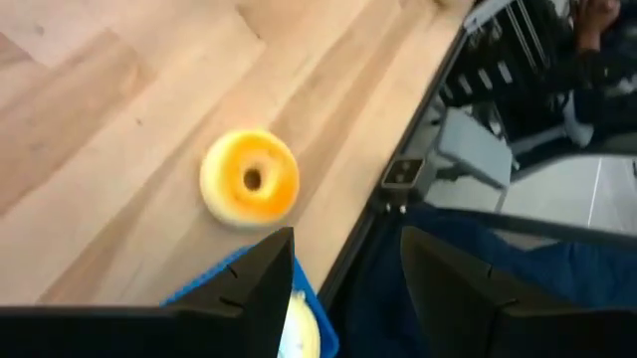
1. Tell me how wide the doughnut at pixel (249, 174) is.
My estimate is 8.0 cm.
